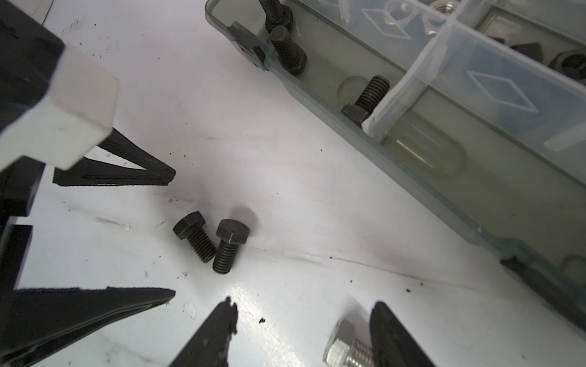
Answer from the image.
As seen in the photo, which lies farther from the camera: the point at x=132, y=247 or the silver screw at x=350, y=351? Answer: point at x=132, y=247
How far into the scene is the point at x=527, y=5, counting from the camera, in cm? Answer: 14.5
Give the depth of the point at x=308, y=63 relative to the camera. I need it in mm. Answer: 200
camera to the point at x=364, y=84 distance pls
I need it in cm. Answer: 18.3
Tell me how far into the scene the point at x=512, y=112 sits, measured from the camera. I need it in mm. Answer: 131
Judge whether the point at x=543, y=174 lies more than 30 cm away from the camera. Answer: No.
